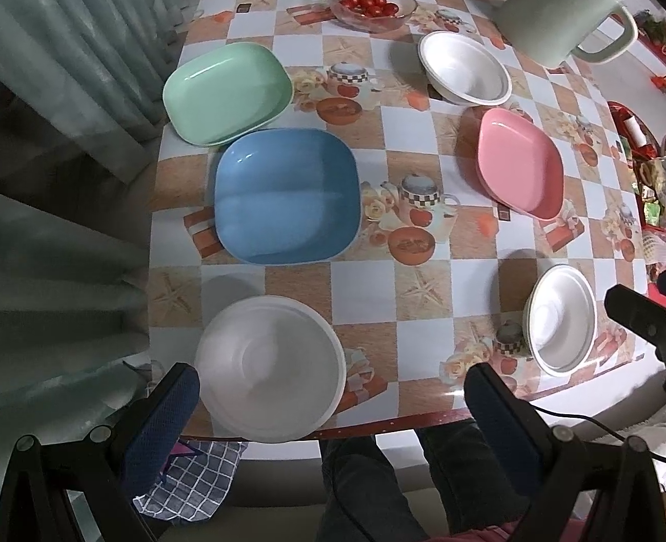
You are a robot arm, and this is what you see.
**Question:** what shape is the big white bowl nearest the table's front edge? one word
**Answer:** Round

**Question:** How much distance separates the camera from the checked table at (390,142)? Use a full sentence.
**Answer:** The z-distance from the camera to the checked table at (390,142) is 32.6cm.

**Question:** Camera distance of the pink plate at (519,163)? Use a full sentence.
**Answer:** Looking through the camera, the pink plate at (519,163) is about 34.2cm away.

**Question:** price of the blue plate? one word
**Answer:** Unknown

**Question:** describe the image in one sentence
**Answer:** Colored plates, white bowls and a clear bowl of small red fruit sit on a table with a checked covering, with dark gripper jaws at the edges and someone's legs below.

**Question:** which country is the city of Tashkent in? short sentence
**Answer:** Tashkent is in Uzbekistan.

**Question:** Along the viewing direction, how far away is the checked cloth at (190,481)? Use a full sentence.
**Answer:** The distance from the camera to the checked cloth at (190,481) comes out to 56.7cm.

